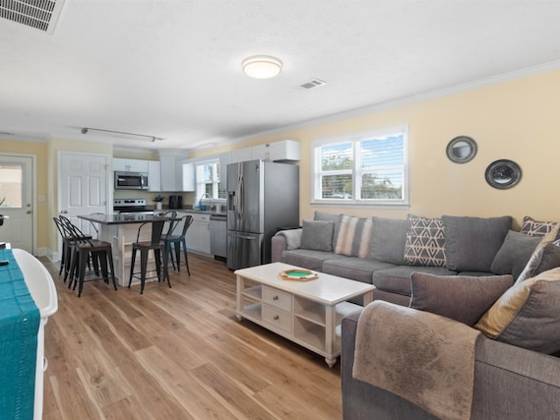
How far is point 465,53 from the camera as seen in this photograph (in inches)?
105

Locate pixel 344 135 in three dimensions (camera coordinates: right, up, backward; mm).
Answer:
(934, 1077, -4526)

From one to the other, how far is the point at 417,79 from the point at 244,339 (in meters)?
3.06

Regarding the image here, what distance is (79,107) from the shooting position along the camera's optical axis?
419cm

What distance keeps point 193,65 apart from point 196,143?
4140 millimetres

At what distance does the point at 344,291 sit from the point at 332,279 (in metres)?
0.35

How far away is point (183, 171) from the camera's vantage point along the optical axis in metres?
7.61

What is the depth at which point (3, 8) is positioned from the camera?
1990 millimetres

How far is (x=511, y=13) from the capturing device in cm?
211

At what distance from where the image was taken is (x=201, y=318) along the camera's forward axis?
10.3ft

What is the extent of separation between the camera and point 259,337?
2.73 m

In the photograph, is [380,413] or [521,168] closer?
[380,413]

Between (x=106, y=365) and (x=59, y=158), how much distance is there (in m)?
5.04

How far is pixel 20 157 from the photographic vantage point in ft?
20.2

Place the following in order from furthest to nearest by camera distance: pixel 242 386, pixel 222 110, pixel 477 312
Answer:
pixel 222 110 > pixel 242 386 > pixel 477 312

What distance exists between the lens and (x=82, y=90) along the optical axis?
352 centimetres

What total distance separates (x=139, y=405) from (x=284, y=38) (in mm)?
2668

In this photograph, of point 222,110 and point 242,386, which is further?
point 222,110

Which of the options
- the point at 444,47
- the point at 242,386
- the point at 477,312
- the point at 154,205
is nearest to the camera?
the point at 477,312

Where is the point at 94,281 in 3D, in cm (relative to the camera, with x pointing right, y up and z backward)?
(-260, -101, -443)

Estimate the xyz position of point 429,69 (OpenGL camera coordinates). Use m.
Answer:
(1.43, 1.34, -3.00)

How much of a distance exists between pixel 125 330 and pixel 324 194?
10.6ft
